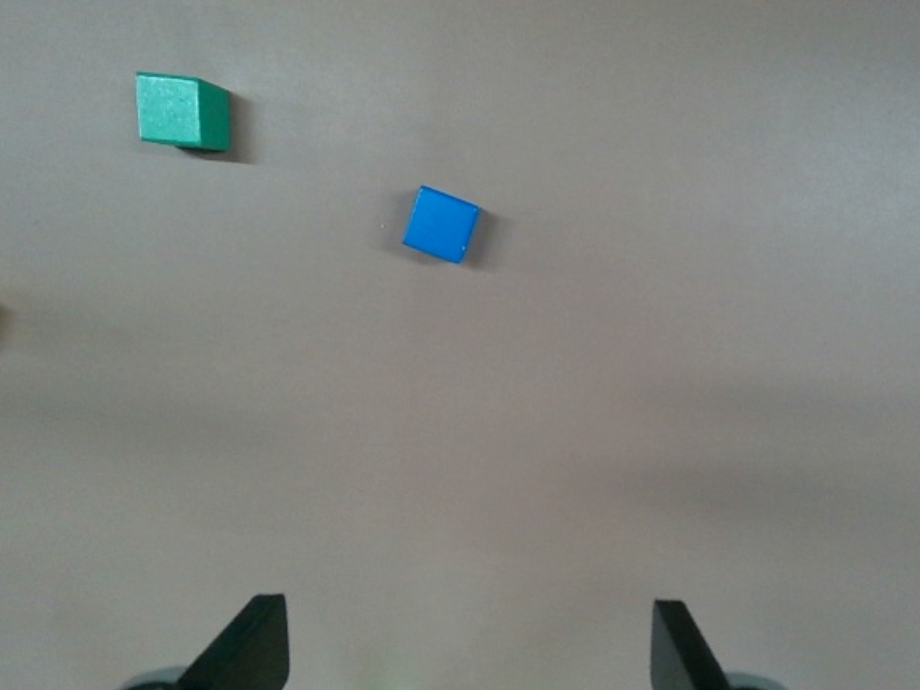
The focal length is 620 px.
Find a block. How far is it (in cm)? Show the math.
Position in the image: (183, 111)
Opposite edges: (183, 76), (183, 146)
Size in the image = 146 − 76 = 70 px
Physical size ≈ 5.2 cm
Depth = focal length × physical size ÷ size in the image = 620 × 5.2 ÷ 70 = 46.1 cm
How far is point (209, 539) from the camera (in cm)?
63.5
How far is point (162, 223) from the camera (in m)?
0.549
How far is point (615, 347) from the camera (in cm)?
57.9
